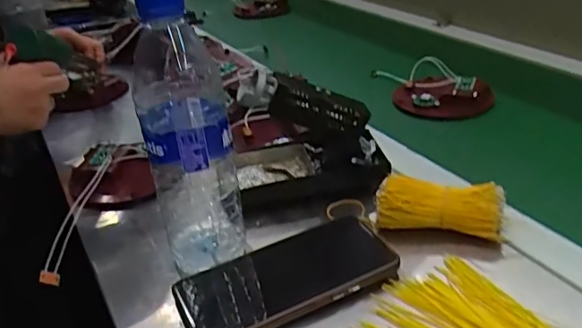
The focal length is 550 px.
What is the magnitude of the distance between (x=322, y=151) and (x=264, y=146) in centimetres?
6.7

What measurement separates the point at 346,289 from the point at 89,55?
2.111 ft

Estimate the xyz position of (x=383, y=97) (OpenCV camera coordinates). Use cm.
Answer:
(12.8, -9.2, 76.2)

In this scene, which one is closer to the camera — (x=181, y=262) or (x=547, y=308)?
(x=547, y=308)

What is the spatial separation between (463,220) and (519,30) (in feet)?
2.84

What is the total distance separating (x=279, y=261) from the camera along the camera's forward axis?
0.48m

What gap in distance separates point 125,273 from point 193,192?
10.9 centimetres

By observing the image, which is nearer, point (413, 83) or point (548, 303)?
point (548, 303)

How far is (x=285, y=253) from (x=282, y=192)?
0.07 meters

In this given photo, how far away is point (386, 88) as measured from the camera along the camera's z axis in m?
0.77

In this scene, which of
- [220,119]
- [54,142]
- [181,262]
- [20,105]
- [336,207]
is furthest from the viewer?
[54,142]

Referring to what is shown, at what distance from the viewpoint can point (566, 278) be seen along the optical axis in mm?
410

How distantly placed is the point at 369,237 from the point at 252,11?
2.321ft

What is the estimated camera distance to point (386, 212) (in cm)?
45.6

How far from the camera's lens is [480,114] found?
2.185 feet

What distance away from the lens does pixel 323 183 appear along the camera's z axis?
513mm

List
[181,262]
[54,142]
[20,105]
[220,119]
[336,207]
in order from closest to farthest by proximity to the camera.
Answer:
[220,119]
[181,262]
[336,207]
[20,105]
[54,142]

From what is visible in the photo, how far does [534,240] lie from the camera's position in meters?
0.43

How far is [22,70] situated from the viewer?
65.1cm

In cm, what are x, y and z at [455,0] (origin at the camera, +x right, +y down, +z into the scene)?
(32.7, -32.5, 109.4)

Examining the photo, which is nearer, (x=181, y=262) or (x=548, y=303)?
(x=548, y=303)

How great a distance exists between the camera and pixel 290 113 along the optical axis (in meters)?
0.51

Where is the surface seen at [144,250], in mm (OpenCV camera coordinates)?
(-135, 80, 507)
